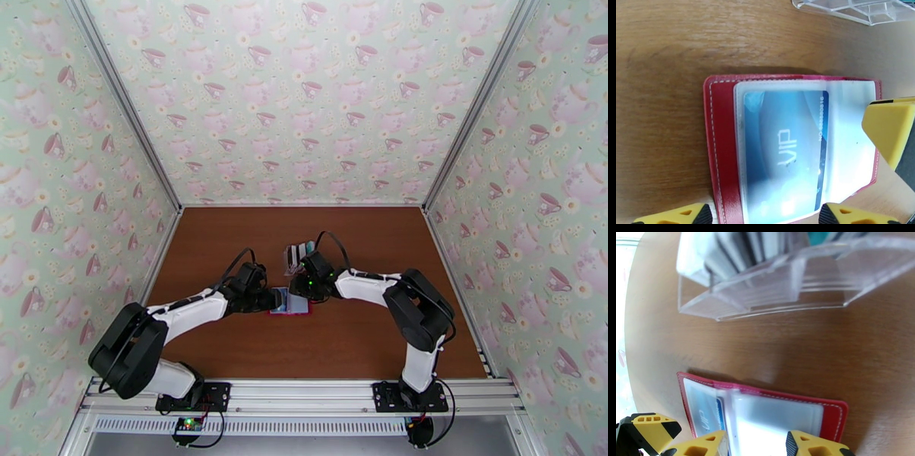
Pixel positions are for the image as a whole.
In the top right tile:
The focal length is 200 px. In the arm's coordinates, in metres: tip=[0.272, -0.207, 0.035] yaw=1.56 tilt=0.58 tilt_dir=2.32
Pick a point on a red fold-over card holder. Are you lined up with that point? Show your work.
Red fold-over card holder: pixel (720, 153)
Going straight down, the gripper lands at: (759, 194)
Error right in the picture ~ -0.020 m
Error up in the picture ~ 0.027 m
Picture right, in the arm's axes = (cos(yaw), sin(yaw)) = (cos(1.56), sin(1.56)) = (0.011, 1.000)
Picture up, in the arm's axes = (-sin(yaw), cos(yaw)) = (-1.000, 0.011)
Move = error right * picture right + error up * picture up = -0.020 * (0.011, 1.000) + 0.027 * (-1.000, 0.011) = (-0.027, -0.020) m
New position = tip + move = (0.272, -0.207) + (-0.027, -0.020) = (0.245, -0.227) m
Length of the move = sqrt((-0.027)**2 + (-0.020)**2) = 0.034 m
Lined up (within 0.02 m)? 0.034 >= 0.02, so no
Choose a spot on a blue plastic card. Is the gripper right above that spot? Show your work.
Blue plastic card: pixel (787, 143)
Going straight down, the gripper lands at: (759, 194)
Error right in the picture ~ 0.017 m
Error up in the picture ~ 0.029 m
Picture right, in the arm's axes = (cos(yaw), sin(yaw)) = (cos(1.56), sin(1.56)) = (0.011, 1.000)
Picture up, in the arm's axes = (-sin(yaw), cos(yaw)) = (-1.000, 0.011)
Move = error right * picture right + error up * picture up = 0.017 * (0.011, 1.000) + 0.029 * (-1.000, 0.011) = (-0.029, 0.017) m
New position = tip + move = (0.272, -0.207) + (-0.029, 0.017) = (0.243, -0.190) m
Length of the move = sqrt((-0.029)**2 + 0.017**2) = 0.034 m
Lined up (within 0.02 m)? 0.034 >= 0.02, so no
